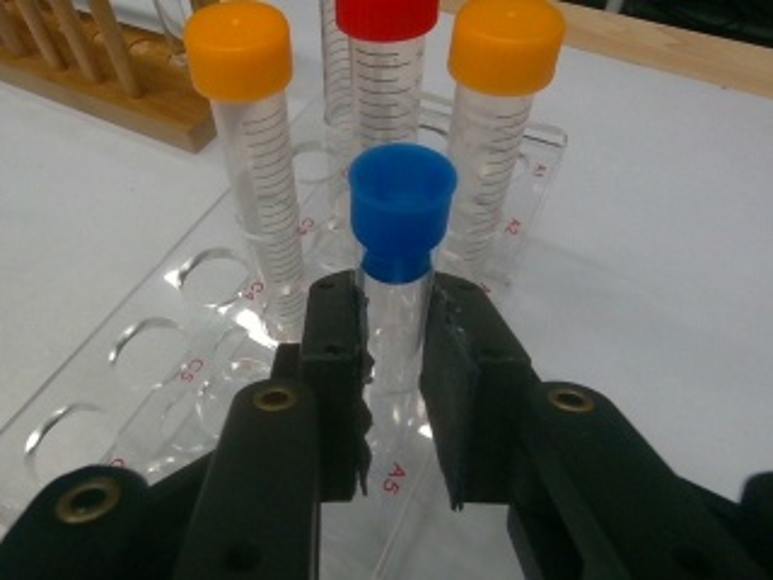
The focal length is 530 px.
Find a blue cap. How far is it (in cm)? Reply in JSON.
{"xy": [402, 177], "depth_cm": 6.5}
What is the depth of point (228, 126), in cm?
11.1
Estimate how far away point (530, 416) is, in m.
0.071
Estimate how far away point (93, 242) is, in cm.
23.4
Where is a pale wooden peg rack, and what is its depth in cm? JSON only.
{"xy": [143, 90], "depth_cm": 27.2}
